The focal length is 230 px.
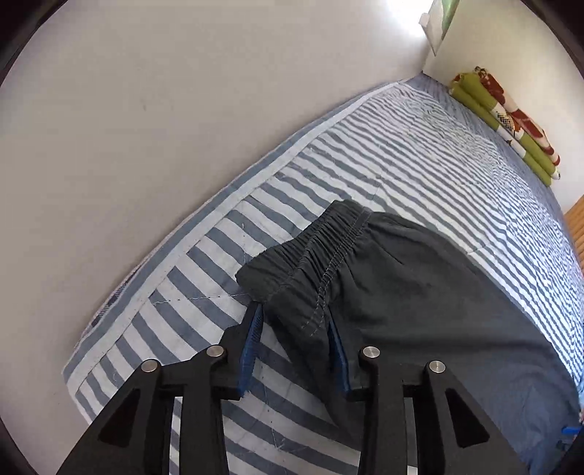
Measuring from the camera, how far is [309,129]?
0.263 m

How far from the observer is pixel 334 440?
0.097 metres

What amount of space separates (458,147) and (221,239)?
18.48 inches

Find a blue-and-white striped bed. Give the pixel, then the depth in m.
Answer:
(438,146), 0.295 m

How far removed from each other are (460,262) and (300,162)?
0.624 ft

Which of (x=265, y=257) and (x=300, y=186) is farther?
(x=300, y=186)

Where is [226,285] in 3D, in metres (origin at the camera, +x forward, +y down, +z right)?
(0.153, 0.026, -0.045)

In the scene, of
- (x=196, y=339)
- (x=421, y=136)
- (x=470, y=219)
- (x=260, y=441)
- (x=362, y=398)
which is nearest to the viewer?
(x=362, y=398)

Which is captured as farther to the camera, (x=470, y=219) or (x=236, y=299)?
(x=470, y=219)

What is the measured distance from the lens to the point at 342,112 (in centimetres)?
29.1

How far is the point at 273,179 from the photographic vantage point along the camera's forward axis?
21.3cm

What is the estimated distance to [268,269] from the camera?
0.467 feet

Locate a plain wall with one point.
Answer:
(146, 110)

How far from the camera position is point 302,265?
143mm

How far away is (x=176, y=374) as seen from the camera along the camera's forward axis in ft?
0.202

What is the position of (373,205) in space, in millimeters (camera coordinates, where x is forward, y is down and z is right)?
(198, -40, 78)

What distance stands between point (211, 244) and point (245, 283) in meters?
0.052

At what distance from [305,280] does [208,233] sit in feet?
0.294

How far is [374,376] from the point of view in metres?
0.062
